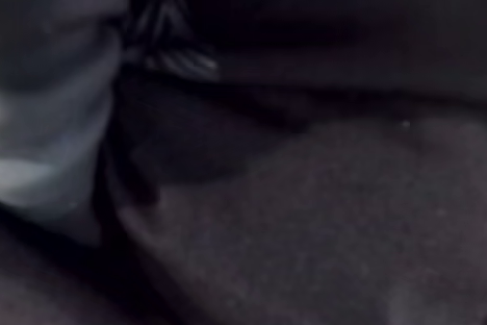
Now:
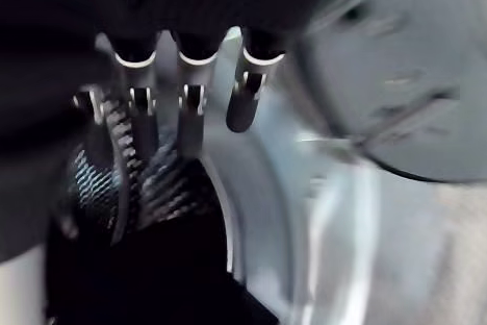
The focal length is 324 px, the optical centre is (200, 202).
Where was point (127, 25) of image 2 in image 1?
on the gripper
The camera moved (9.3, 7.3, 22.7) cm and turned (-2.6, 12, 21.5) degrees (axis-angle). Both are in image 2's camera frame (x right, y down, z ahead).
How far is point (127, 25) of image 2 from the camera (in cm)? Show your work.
In image 1: it moves with the camera, so can't triangulate
Depth by eye: about 7.3 cm
